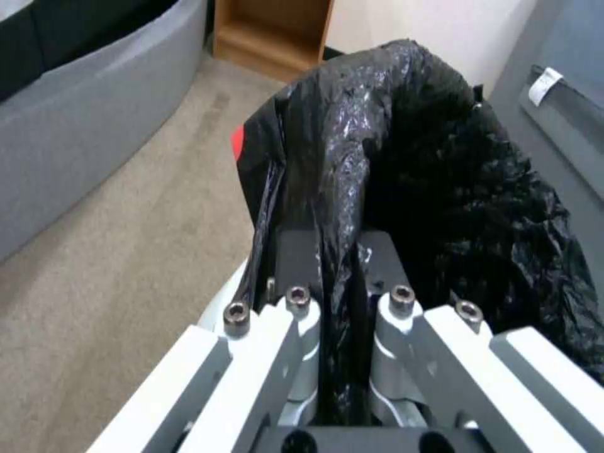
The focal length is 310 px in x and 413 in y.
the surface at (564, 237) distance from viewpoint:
21 cm
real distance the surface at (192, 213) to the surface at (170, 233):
6 cm
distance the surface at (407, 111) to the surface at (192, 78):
96 cm
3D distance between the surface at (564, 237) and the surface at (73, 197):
71 cm
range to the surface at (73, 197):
57 cm
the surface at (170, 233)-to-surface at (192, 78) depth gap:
36 cm
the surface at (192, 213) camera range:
66 cm
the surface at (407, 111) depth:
16 cm
